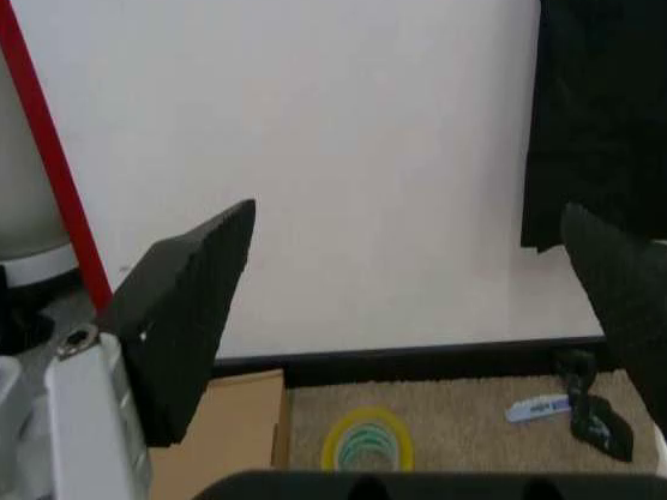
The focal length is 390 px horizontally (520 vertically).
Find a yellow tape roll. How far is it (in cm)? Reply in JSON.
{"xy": [374, 428], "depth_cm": 54.9}
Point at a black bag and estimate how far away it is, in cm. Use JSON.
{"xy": [647, 115], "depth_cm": 46.3}
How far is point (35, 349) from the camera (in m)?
0.753
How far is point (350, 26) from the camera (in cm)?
46.2
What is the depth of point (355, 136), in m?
0.509
